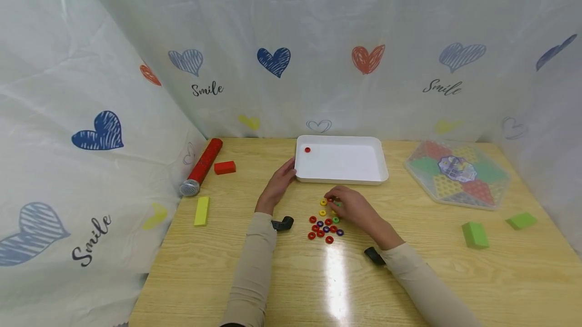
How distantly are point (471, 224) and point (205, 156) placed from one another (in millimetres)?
755

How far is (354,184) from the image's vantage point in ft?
2.045

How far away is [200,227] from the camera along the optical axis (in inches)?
21.92

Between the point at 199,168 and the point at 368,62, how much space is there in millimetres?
555

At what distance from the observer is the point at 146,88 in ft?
1.478

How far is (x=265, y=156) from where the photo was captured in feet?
2.322

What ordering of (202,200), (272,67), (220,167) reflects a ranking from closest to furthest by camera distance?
(272,67)
(202,200)
(220,167)

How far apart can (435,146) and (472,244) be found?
0.341 metres

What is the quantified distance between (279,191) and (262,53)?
370 mm

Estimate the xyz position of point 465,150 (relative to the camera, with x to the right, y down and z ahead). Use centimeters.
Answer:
(56.1, -4.9, 68.7)

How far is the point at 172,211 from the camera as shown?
57.5 centimetres

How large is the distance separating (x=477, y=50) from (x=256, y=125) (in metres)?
0.590

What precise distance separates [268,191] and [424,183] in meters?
0.454

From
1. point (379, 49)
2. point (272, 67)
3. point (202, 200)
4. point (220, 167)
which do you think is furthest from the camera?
point (220, 167)

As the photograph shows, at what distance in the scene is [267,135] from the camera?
758mm

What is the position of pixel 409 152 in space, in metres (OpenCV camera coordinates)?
(0.381, -0.039, 0.689)

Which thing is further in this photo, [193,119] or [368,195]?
[193,119]

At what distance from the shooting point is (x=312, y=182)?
62.7 cm

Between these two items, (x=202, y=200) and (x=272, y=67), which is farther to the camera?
(x=202, y=200)

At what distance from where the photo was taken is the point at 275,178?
0.561 meters

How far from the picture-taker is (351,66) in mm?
490

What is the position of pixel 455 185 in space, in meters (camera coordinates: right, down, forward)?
(0.468, 0.069, 0.608)
